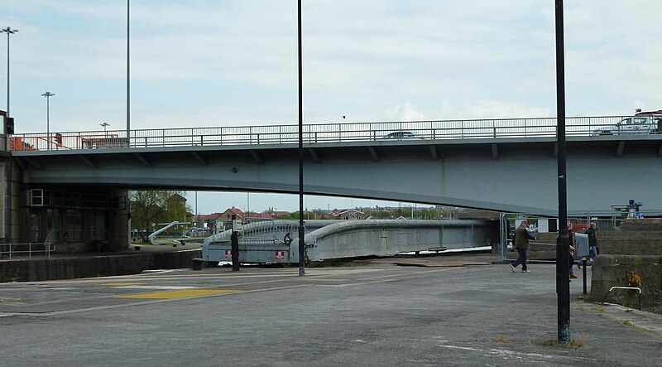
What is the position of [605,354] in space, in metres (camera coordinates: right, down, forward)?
(3.25, 2.03, 9.57)

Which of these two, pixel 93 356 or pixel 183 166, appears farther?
pixel 183 166

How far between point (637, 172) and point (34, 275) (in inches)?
1159

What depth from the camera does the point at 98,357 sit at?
9.05 m

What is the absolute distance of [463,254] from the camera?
149 ft

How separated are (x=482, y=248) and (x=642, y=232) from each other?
30929 mm

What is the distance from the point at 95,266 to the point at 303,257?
72.8 ft

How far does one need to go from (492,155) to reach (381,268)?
1132 centimetres

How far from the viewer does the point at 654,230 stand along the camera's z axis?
28344 mm

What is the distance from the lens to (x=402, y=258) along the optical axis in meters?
43.3

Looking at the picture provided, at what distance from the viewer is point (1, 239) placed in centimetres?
4531

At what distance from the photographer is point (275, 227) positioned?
133ft

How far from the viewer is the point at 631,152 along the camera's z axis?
3816cm

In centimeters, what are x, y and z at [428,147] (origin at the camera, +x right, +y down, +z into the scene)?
(475, -178, 3947)

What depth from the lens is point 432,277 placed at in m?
23.3

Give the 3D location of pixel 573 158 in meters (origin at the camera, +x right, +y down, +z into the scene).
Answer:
(11.59, -1.18, 38.53)

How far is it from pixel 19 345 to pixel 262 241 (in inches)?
1107

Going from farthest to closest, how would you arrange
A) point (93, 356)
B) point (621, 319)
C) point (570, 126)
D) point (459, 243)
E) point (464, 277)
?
point (459, 243) > point (570, 126) > point (464, 277) > point (621, 319) > point (93, 356)

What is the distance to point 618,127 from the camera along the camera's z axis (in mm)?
37062

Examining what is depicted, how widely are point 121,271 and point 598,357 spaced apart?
1642 inches

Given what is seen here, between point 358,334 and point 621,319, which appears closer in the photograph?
point 358,334

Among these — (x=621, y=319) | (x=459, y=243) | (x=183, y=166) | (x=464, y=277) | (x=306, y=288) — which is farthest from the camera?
(x=459, y=243)

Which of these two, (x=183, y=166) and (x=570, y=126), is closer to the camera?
(x=570, y=126)
